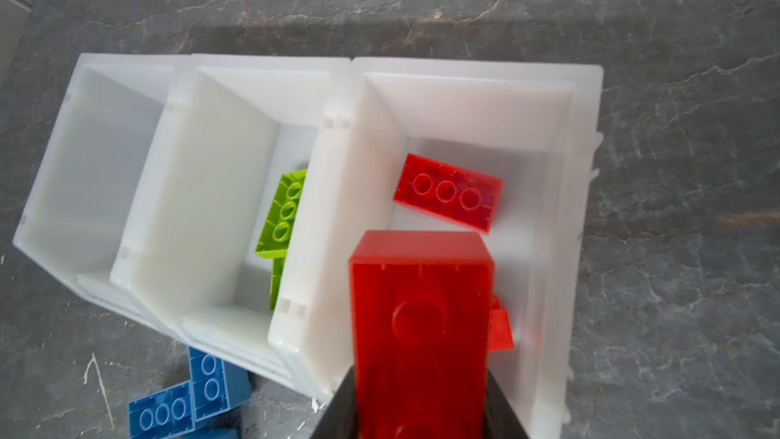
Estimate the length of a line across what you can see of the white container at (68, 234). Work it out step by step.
Actual span ≈ 18.4 cm
Edge pixels: (90, 300), (100, 54)
Apparent span = √((100 - 90)² + (300 - 54)²) = 246 px
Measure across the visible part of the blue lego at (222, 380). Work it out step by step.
Actual span ≈ 4.0 cm
Edge pixels: (192, 384), (247, 378)
Apparent span = √((247 - 192)² + (384 - 378)²) = 55 px
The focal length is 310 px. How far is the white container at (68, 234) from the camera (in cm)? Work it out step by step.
Depth = focal length × actual span / apparent span = 310 × 18.4 / 246 = 23.2 cm
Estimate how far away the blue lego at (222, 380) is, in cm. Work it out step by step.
Depth = focal length × actual span / apparent span = 310 × 4.0 / 55 = 22.5 cm
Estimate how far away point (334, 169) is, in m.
0.154
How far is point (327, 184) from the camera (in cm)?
15.4
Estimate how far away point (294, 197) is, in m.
0.223
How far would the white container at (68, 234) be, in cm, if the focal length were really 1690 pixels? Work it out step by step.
Depth = focal length × actual span / apparent span = 1690 × 18.4 / 246 = 126.4 cm
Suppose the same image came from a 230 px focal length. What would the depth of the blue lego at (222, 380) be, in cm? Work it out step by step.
Depth = focal length × actual span / apparent span = 230 × 4.0 / 55 = 16.7 cm
